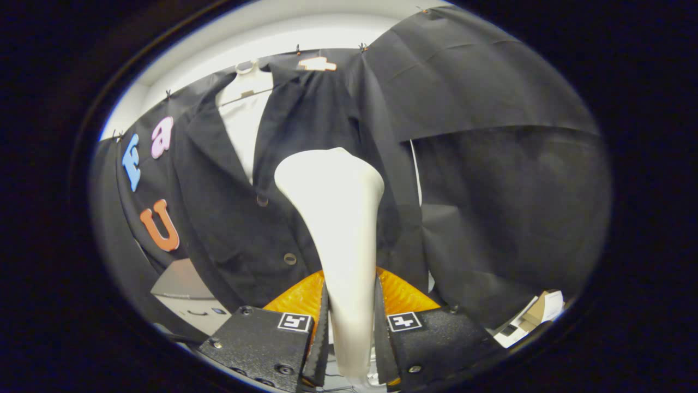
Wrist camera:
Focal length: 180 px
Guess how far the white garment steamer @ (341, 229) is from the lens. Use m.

about 0.121 m

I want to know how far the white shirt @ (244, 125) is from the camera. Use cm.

about 23.6 cm

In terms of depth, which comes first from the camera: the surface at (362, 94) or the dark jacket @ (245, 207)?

the dark jacket @ (245, 207)

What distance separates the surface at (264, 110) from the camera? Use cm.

about 23.5 cm

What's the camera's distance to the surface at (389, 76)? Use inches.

about 25.2 in

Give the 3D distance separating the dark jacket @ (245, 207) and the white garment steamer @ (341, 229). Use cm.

about 20.6 cm

